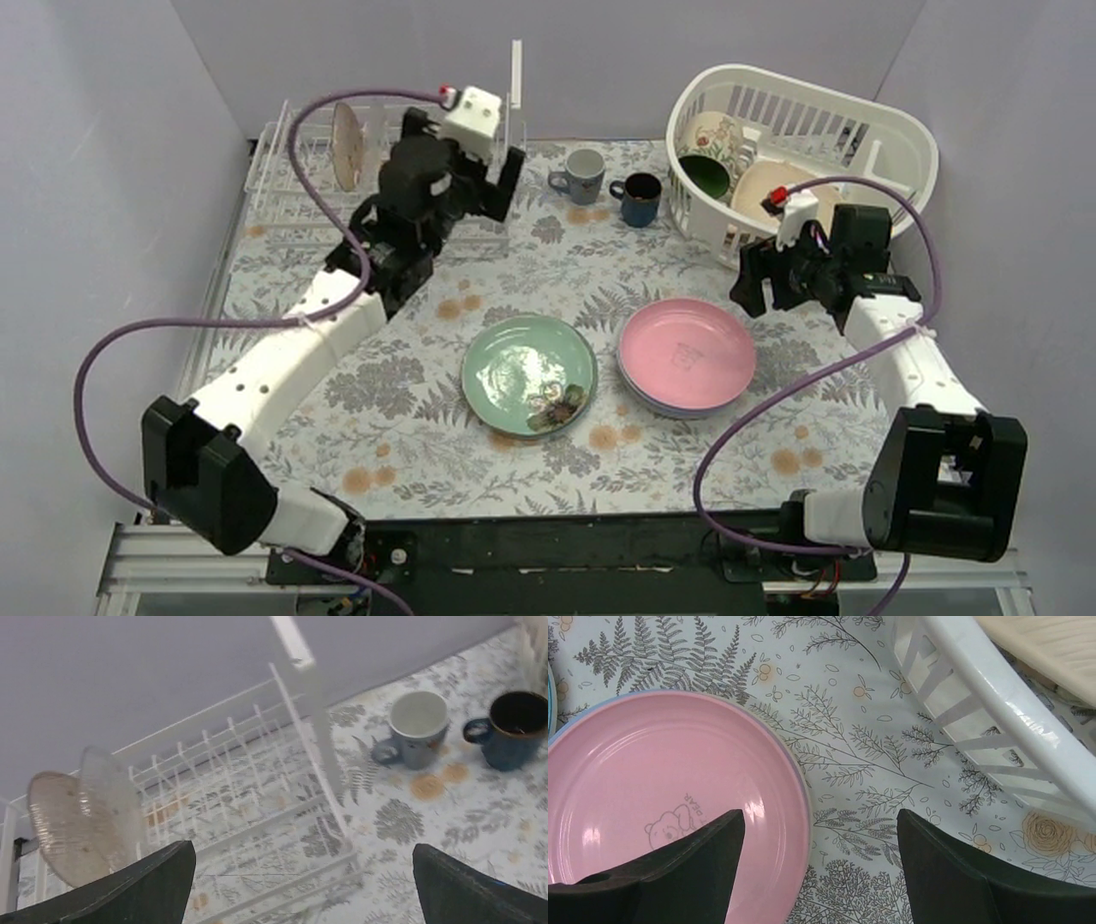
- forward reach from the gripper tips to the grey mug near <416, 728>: 0.275 m
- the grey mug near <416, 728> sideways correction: right by 0.130 m
